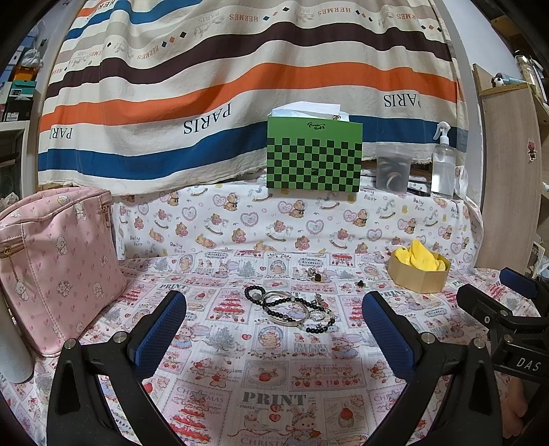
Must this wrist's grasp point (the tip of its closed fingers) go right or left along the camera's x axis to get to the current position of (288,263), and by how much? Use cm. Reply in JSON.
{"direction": "right", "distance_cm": 2.5}

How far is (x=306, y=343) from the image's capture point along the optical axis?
0.658ft

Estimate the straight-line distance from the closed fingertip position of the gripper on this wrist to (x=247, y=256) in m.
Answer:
0.255

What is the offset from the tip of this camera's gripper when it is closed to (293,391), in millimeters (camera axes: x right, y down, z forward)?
(17, 106, 15)

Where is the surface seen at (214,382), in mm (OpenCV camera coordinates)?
(-55, 138, 151)

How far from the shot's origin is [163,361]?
0.164 metres

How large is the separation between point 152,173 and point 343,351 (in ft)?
1.583

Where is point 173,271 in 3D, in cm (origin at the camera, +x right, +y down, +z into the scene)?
(-19.3, 7.6, 36.2)

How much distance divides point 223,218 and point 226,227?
0.067 feet

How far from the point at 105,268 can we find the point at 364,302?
32.4 centimetres

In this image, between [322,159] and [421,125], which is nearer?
[322,159]

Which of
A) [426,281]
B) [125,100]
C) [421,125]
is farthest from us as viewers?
[421,125]

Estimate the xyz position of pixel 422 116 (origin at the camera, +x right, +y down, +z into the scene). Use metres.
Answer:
(0.381, -0.296, 0.382)

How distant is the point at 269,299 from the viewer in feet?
0.914

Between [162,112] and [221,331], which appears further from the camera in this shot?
[162,112]

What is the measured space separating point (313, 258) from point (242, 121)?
30.5cm

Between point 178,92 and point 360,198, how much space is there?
1.493ft

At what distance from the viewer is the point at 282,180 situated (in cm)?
37.2

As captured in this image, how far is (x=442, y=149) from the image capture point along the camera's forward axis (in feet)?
1.295

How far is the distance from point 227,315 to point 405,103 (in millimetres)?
588

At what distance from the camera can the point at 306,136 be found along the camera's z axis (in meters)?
0.341

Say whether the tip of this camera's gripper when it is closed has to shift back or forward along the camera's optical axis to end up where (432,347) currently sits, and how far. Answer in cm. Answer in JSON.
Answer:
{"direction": "back", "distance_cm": 7.7}

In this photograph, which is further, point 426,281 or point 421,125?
point 421,125

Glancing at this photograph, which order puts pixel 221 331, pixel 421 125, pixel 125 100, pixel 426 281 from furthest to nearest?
pixel 421 125 > pixel 125 100 > pixel 426 281 > pixel 221 331

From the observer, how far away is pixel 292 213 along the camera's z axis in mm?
416

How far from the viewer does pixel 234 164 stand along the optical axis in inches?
17.04

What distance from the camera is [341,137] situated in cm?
33.7
